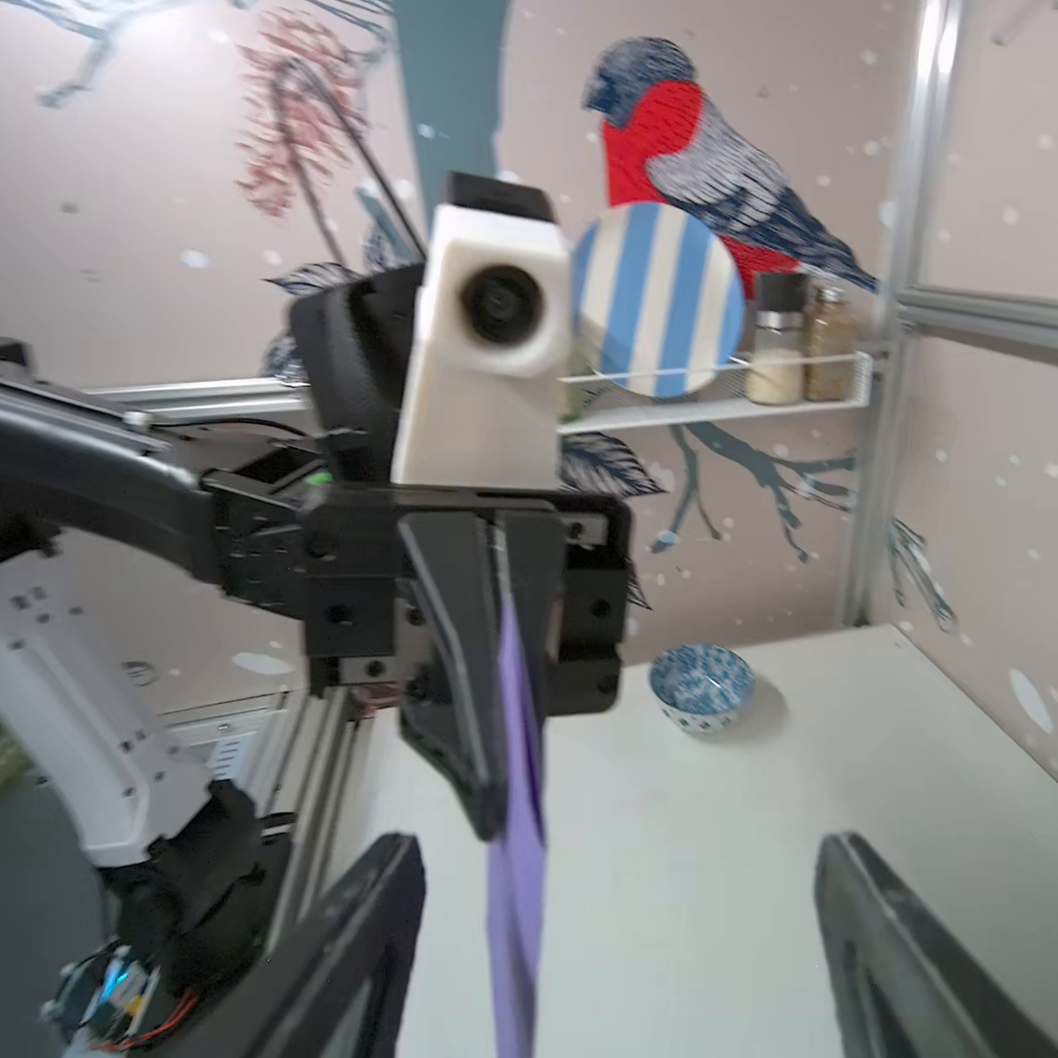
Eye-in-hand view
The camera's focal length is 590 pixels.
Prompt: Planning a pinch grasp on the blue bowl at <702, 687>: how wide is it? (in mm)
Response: 110 millimeters.

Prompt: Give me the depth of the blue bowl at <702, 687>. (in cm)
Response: 72.1 centimeters.

